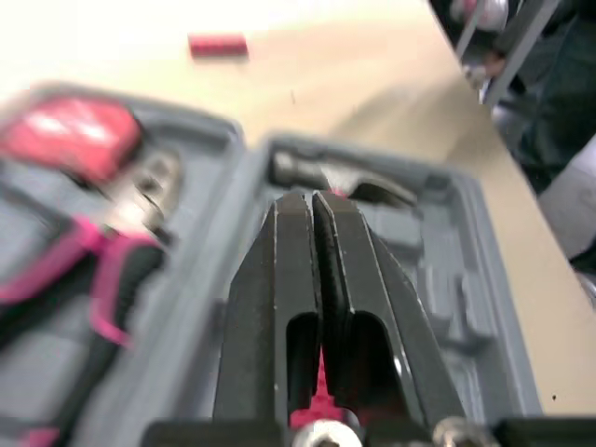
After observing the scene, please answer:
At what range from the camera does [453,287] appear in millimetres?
156

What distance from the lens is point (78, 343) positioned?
0.127m

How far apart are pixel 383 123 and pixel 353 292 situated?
257mm

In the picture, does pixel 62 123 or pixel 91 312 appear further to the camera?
pixel 62 123

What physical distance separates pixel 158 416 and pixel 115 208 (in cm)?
8.2

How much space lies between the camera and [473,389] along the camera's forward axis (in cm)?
13.0

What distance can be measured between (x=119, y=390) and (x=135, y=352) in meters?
0.012

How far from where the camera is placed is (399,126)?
291 millimetres

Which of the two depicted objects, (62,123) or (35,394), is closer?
(35,394)

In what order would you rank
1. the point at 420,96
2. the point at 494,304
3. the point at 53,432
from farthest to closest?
the point at 420,96, the point at 494,304, the point at 53,432

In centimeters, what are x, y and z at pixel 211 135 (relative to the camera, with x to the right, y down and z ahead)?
(-4.7, -4.8, 19.6)

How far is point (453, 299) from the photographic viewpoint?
0.499 feet

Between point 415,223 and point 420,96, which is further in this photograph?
point 420,96

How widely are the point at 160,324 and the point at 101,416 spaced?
3.2 cm

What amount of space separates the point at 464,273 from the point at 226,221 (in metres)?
0.109

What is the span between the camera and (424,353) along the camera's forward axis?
56 millimetres

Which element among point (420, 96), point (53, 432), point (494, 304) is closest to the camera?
point (53, 432)

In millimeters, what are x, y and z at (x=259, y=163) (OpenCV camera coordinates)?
(-20, -31, 186)

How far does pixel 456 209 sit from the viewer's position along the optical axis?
0.193 metres

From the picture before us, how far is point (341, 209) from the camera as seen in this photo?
77mm

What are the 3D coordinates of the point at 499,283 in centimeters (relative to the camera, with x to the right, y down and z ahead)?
(8.6, 2.5, 15.3)

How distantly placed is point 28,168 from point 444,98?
0.327 metres

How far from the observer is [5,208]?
0.165 metres
